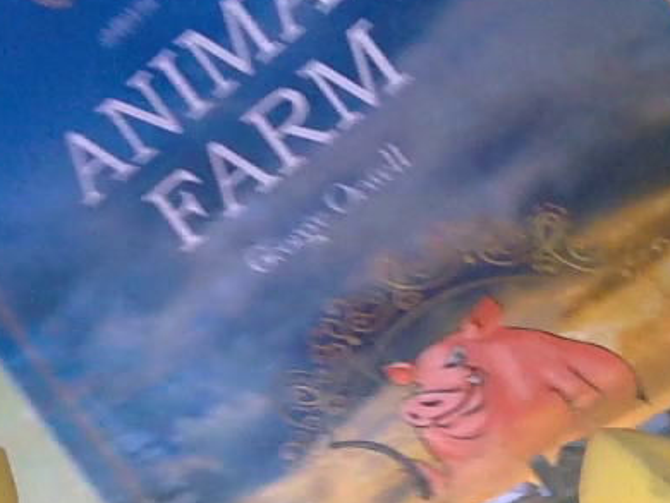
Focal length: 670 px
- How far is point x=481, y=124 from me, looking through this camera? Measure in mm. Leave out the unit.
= 117
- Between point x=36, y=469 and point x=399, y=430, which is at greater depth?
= point x=36, y=469
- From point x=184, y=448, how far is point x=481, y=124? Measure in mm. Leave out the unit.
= 84
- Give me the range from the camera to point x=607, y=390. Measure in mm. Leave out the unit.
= 124
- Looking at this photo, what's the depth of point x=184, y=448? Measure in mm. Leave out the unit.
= 134
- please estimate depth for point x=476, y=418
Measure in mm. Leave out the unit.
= 127
